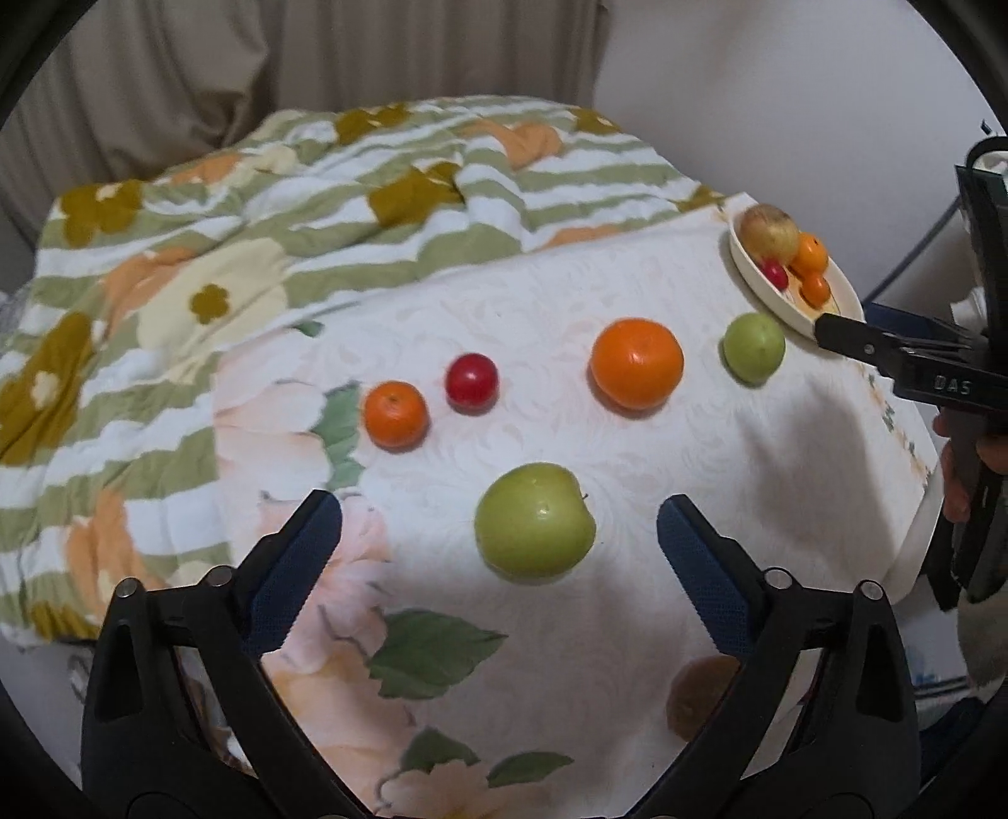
Between the green apple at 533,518 and the small red fruit at 470,382, the tinier object in reality is the small red fruit.
For the small red fruit at 470,382 versus the green apple in the camera frame, the vertical direction is up.
